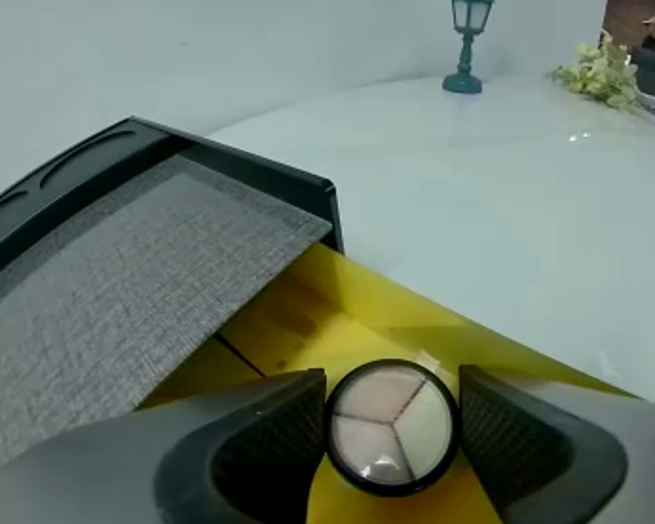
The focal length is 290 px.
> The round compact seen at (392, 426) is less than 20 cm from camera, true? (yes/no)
Yes.
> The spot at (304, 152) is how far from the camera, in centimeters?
Roughly 30.3 cm.
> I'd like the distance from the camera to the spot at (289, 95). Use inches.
Roughly 16.8 in.
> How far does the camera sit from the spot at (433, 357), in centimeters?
Roughly 12.4 cm.
